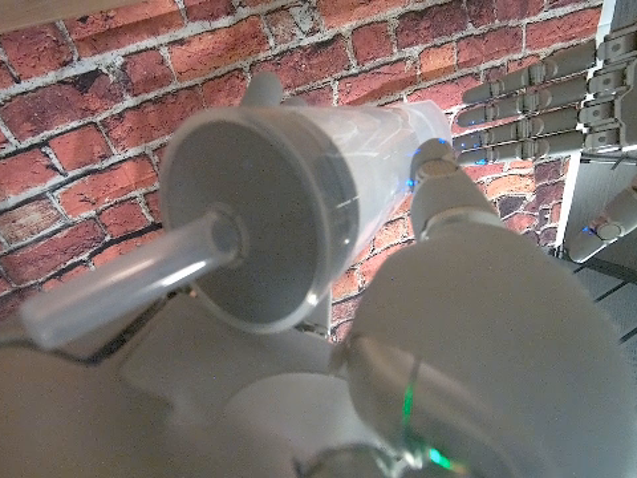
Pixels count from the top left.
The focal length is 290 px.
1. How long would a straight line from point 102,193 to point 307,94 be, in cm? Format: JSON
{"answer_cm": 43.7}
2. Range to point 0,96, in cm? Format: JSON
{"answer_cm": 41.4}
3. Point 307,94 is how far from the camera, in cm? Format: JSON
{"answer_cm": 57.9}
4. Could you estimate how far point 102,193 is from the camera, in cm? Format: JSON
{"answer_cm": 53.6}
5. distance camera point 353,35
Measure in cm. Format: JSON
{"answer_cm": 58.8}
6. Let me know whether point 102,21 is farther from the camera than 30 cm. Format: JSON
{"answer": true}
